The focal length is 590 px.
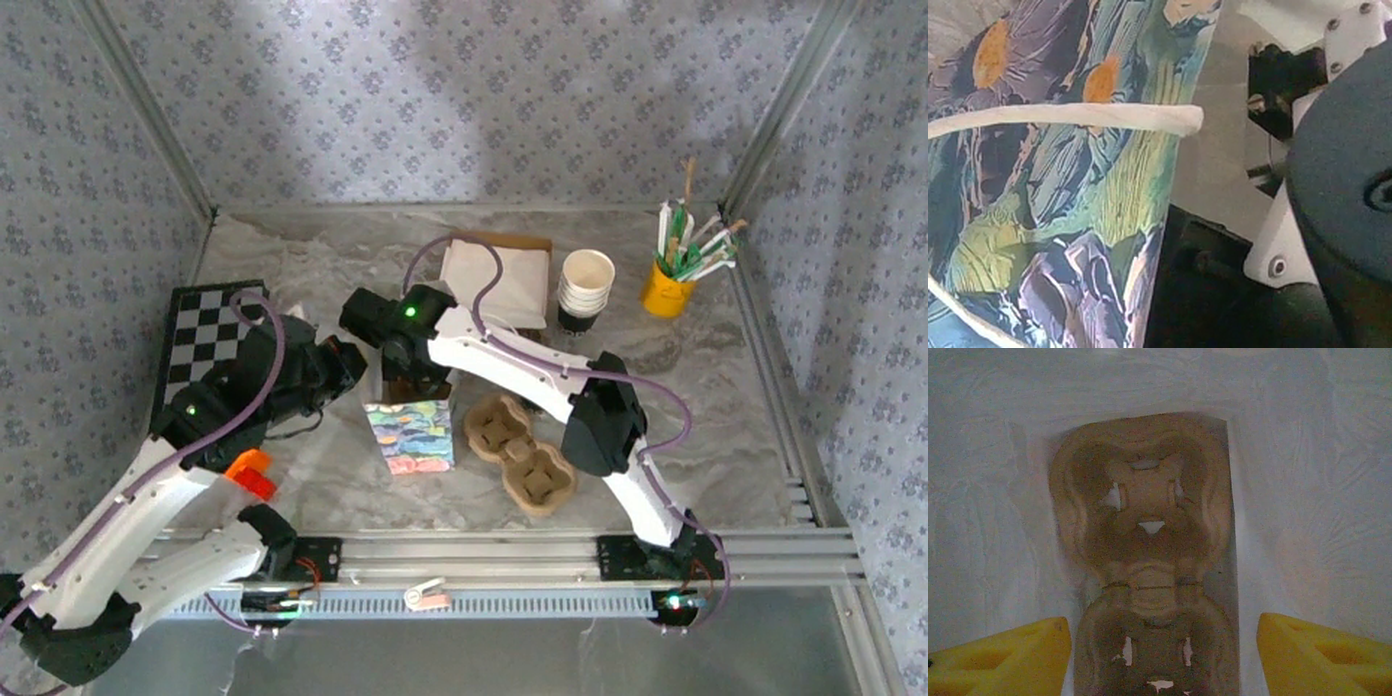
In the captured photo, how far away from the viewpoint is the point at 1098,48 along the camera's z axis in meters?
0.141

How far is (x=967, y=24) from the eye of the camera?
1.233 ft

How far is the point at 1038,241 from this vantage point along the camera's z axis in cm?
12.6

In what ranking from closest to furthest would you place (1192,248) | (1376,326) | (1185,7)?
(1376,326), (1185,7), (1192,248)

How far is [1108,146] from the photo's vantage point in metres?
0.117

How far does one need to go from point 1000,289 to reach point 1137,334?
2.03 inches

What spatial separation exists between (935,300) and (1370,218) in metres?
0.139

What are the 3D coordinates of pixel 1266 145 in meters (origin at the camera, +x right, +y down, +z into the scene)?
(0.031, -0.008, 0.175)

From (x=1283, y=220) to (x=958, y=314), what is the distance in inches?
3.51

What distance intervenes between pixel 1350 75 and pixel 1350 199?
0.024 meters

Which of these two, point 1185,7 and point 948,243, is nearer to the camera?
point 1185,7

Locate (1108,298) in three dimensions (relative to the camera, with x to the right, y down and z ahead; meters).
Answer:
(-0.010, 0.023, 0.105)

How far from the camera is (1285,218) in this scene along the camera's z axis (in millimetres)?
155

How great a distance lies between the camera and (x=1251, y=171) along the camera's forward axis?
0.176 metres

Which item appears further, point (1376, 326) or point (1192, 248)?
point (1192, 248)

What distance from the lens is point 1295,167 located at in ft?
0.221

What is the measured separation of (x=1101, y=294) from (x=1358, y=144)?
2.30 inches

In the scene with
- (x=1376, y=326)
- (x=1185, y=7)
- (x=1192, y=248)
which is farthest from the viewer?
(x=1192, y=248)

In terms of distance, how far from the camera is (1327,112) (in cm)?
7.3

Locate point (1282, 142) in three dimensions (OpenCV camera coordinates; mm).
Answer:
(35, -9, 172)

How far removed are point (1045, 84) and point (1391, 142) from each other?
111 millimetres

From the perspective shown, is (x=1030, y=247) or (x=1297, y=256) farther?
(x=1297, y=256)

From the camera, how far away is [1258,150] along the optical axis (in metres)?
0.176
